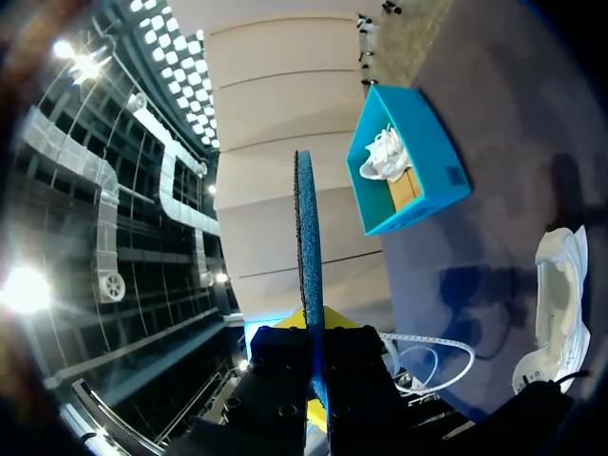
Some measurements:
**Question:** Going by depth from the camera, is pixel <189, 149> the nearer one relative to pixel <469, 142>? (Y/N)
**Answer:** N

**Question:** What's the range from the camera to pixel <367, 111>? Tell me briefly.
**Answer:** Roughly 0.5 m from the viewpoint.

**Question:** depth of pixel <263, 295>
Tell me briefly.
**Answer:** I'd say 1.9 m.

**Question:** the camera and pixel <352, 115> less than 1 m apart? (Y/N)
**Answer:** N

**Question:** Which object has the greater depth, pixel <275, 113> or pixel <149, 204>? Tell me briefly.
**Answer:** That would be pixel <149, 204>.

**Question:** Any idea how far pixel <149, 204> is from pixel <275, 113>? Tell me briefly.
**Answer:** Somewhere around 3.9 m.

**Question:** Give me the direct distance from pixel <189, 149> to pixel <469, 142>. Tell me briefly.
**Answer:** It comes to 6.7 m.

